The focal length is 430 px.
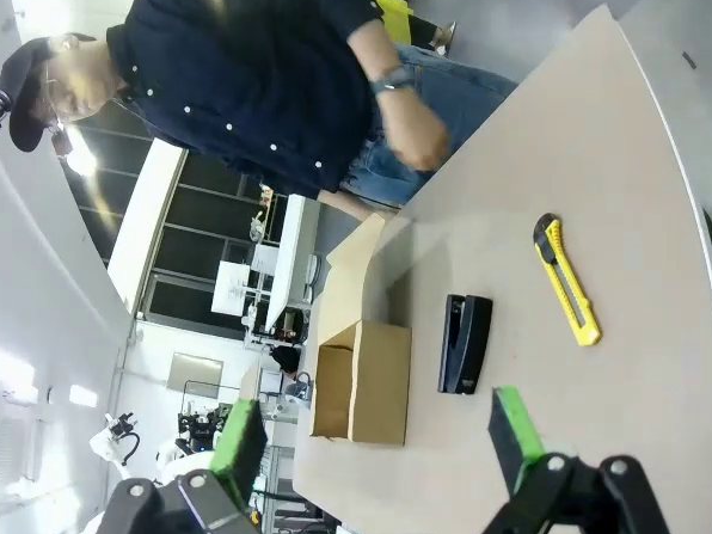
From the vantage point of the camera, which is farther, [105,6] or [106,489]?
[106,489]

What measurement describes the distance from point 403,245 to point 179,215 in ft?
20.921

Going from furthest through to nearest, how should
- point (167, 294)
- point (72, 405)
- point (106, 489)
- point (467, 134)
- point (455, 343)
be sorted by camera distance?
1. point (167, 294)
2. point (106, 489)
3. point (72, 405)
4. point (467, 134)
5. point (455, 343)

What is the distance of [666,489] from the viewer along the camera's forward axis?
21.3 centimetres

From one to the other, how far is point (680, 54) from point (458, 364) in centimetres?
126.1

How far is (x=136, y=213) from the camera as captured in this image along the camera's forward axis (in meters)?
5.282

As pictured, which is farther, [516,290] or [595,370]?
[516,290]

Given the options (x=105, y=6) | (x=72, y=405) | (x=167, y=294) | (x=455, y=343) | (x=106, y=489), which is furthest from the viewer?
(x=167, y=294)

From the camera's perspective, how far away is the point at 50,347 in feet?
9.618

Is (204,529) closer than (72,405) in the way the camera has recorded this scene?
Yes

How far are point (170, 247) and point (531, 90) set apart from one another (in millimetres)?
6509

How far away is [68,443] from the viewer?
338.4 cm

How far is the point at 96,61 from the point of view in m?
0.635

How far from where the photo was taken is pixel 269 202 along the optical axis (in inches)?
271.84

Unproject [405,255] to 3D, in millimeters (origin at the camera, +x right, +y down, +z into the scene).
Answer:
(86, -21, 747)

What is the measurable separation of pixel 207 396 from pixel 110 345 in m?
1.566

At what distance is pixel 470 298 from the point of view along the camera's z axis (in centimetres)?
47.3

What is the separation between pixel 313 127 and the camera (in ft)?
2.464

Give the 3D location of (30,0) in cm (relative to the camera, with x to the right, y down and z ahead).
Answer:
(-276.7, -230.1, 240.8)

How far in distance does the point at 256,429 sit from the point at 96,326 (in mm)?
4906

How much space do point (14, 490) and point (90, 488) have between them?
7.526ft

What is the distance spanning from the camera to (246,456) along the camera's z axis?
0.376 feet

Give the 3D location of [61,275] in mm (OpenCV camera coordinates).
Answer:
(-2465, 53, 3046)
